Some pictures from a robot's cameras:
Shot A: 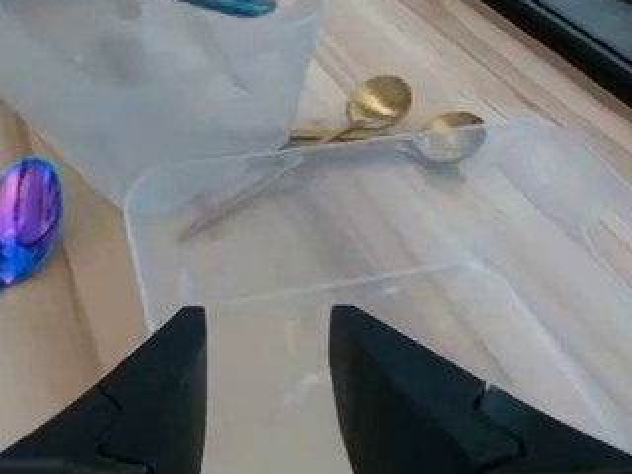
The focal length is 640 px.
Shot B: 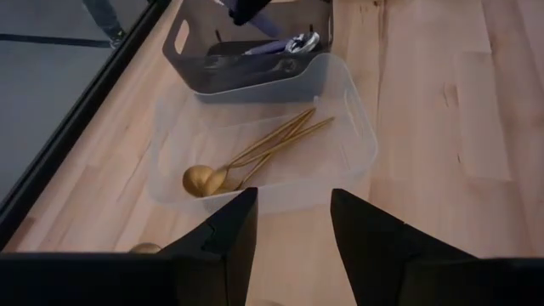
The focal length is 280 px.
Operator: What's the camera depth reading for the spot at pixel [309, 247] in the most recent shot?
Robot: approx. 0.266 metres
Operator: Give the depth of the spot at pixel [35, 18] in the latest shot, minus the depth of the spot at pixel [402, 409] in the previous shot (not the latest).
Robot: 2.192 metres
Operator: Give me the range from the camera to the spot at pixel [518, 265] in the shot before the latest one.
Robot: approx. 0.346 metres
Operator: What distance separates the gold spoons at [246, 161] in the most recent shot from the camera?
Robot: approx. 0.319 metres
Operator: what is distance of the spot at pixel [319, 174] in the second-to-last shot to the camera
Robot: approx. 0.372 metres
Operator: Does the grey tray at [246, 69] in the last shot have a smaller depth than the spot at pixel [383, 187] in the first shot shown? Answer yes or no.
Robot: yes
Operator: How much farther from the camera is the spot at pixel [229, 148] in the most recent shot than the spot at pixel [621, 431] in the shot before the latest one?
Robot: 0.047 metres
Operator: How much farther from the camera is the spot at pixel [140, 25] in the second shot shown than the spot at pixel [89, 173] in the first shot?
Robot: 0.136 metres
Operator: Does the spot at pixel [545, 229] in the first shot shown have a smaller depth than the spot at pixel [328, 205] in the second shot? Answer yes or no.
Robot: no
